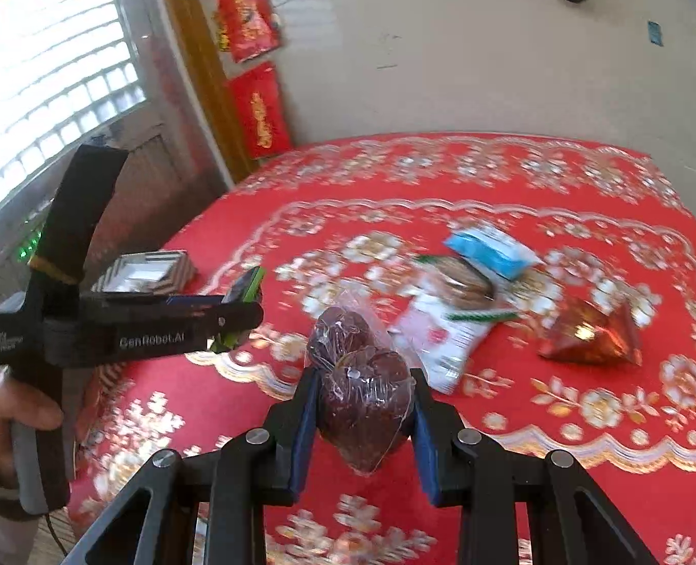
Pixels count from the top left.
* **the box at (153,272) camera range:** 43.7 cm.
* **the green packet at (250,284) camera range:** 21.4 cm.
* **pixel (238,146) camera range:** 81.8 cm.
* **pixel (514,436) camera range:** 14.9 cm.
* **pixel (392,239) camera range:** 32.7 cm.
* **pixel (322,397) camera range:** 10.2 cm.
